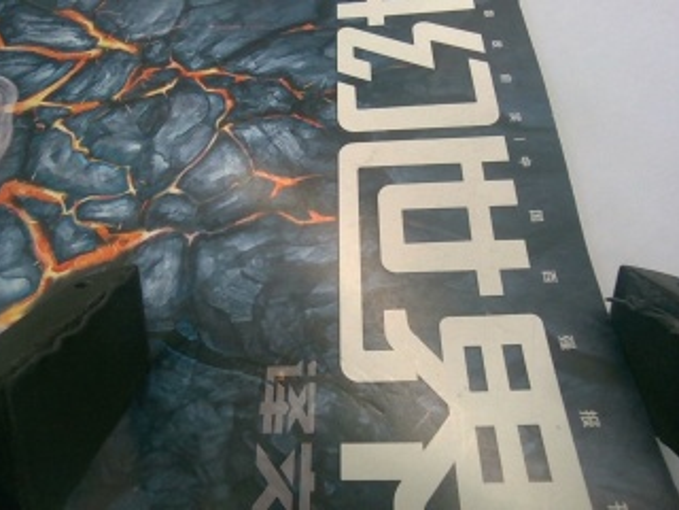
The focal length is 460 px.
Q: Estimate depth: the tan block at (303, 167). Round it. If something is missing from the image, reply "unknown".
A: unknown
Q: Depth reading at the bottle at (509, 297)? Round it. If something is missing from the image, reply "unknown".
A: unknown
Q: Are the camera and the white title lettering at (436, 243) less than 2 inches apart? Yes or no? If something is missing from the image, reply "unknown".
A: no
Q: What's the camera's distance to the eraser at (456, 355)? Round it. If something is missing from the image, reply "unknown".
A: unknown
